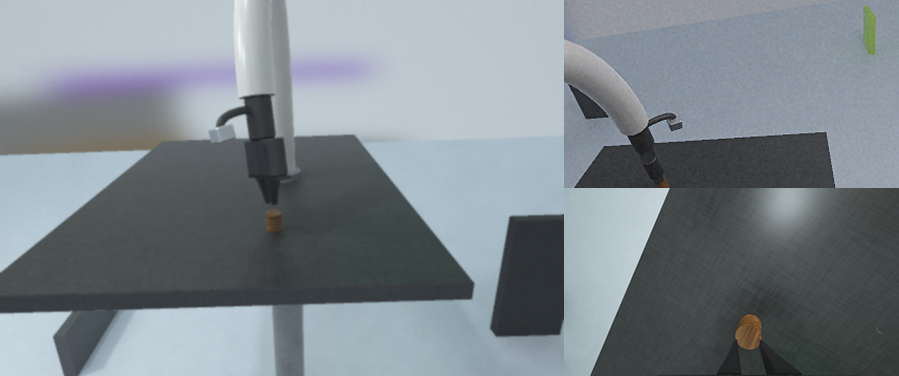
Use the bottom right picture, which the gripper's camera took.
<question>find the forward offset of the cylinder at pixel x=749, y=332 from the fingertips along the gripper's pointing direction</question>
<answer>Approx. 0.6 in.</answer>
